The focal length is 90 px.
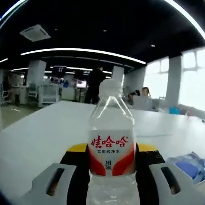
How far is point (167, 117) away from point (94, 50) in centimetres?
384.9

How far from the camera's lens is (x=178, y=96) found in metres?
2.021

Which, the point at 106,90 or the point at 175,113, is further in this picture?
the point at 175,113

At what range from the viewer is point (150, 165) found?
1.99 inches

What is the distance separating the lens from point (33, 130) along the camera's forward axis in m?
0.239

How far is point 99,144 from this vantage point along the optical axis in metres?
0.077

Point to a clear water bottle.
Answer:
(112, 140)

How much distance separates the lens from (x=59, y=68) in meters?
2.926

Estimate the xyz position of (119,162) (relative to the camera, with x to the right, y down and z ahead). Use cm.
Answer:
(1.5, 5.5, 6.9)

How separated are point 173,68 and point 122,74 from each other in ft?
11.819

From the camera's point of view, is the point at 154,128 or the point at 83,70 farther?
the point at 83,70

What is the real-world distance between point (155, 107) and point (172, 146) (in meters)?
1.762

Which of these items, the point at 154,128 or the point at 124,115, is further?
the point at 154,128

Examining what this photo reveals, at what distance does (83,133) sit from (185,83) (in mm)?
2940

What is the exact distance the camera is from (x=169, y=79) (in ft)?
8.148

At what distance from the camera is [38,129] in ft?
0.857

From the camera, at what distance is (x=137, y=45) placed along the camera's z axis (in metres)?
2.814

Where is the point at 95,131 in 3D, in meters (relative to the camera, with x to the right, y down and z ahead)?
(-0.007, 0.028, 0.083)
